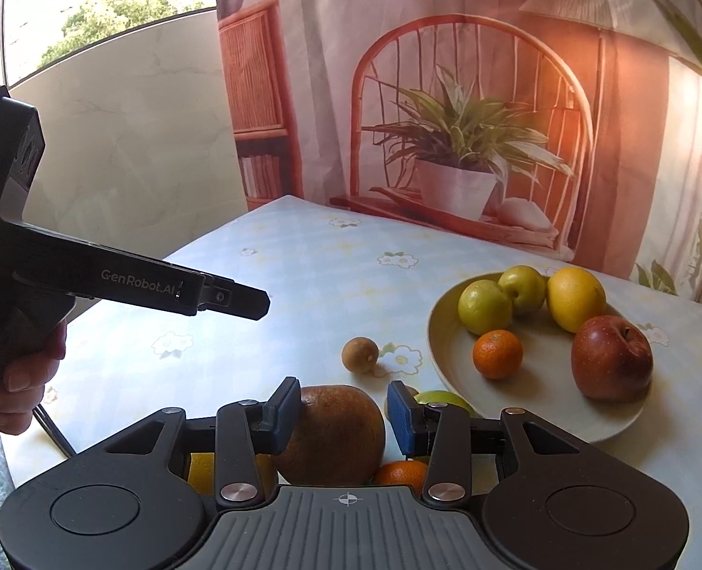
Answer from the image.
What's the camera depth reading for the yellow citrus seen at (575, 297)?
around 251 mm
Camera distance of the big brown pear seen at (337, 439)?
around 116 mm
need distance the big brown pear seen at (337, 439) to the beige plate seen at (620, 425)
around 192 mm
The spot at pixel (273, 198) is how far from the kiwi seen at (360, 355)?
around 597 mm
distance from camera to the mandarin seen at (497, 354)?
around 228 mm
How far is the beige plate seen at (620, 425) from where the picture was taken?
around 167 mm
